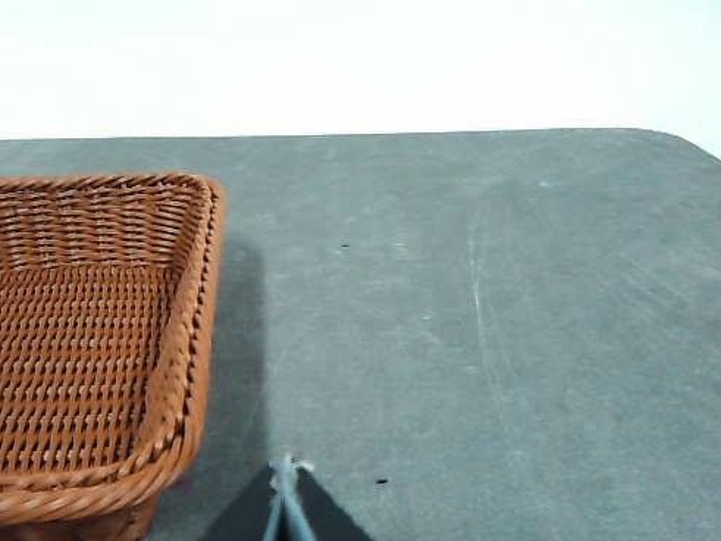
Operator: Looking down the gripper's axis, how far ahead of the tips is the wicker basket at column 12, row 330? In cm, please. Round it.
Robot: 25
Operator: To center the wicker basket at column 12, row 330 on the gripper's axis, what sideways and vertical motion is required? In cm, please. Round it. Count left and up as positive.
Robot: +16, -5
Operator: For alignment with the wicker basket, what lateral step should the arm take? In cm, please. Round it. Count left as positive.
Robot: +16
